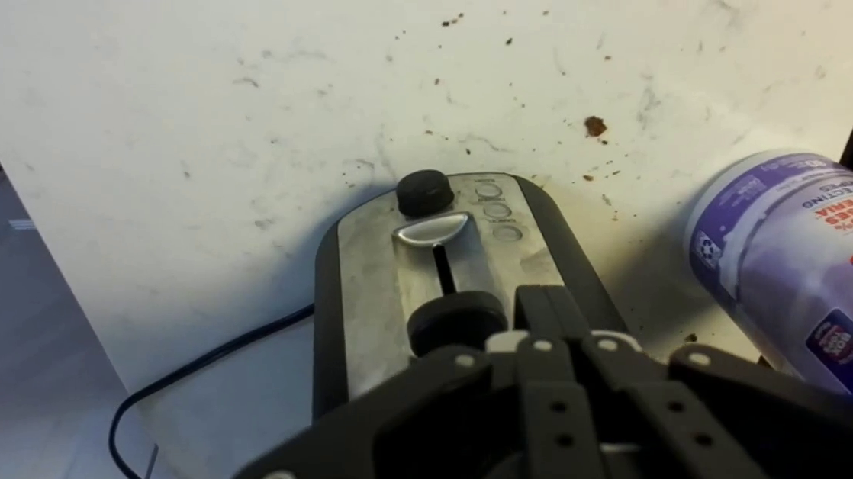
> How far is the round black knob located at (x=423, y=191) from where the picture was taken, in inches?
About 10.9 in
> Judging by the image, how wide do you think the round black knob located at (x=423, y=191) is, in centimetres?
About 2.7 cm
